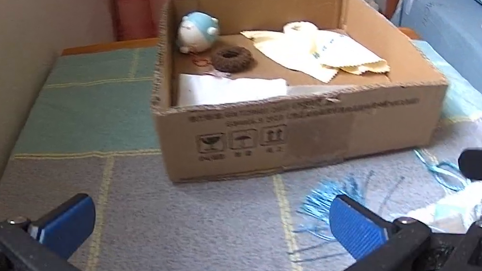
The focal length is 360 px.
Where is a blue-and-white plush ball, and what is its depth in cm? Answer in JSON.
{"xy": [198, 31], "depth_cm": 41.9}
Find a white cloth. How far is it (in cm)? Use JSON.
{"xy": [231, 89], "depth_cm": 35.7}
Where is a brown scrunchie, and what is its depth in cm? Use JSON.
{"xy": [233, 59], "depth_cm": 40.2}
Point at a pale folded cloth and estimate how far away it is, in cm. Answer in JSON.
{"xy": [454, 205], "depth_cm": 23.1}
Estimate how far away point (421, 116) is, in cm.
28.4
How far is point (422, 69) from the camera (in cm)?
30.5
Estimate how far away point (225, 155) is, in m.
0.285
